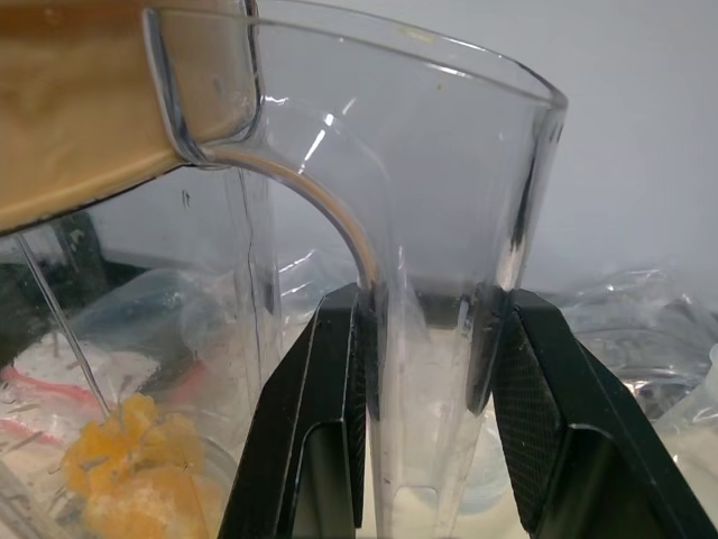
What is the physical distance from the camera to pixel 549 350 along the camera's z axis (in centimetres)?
6.8

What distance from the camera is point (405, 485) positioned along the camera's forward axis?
0.343 ft

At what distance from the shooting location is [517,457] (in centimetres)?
7.3

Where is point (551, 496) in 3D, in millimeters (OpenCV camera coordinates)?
(29, 34, 64)

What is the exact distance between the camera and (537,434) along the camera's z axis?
65mm

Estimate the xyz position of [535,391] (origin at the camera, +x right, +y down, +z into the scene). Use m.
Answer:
(0.027, 0.019, 0.066)

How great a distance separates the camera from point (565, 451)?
0.194ft

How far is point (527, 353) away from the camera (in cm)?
6.9

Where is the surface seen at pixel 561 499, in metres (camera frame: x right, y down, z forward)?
(0.030, 0.034, 0.063)

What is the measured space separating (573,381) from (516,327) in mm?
14

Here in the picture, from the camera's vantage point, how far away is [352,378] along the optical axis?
67 mm

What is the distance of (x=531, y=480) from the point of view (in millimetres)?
68

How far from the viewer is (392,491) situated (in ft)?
0.342

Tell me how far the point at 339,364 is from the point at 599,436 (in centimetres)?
3.7

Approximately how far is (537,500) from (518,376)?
0.060 ft
